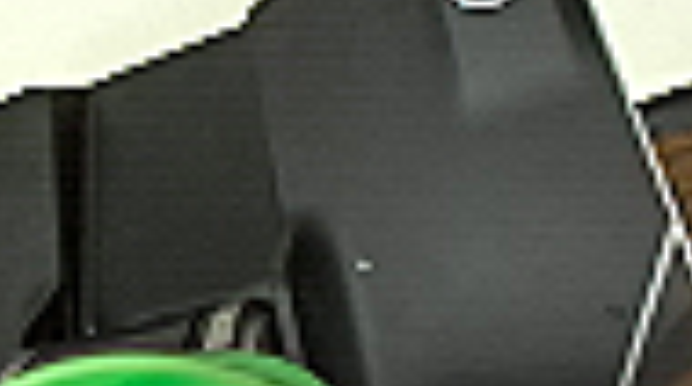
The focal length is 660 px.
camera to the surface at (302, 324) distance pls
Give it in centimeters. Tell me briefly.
Depth: 38.9 cm.
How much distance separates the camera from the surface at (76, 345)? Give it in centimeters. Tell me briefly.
It's roughly 43.3 cm from the lens.
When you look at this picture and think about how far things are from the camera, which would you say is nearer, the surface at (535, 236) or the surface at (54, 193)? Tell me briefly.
It's the surface at (535, 236).
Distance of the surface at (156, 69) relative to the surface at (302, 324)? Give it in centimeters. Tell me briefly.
About 30.2 cm.
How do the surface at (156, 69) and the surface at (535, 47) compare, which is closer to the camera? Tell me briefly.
It looks like the surface at (535, 47) is nearer.
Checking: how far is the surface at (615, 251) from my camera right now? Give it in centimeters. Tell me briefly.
About 38.8 cm from the camera.
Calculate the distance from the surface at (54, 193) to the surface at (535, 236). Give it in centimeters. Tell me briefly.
Around 37.1 cm.
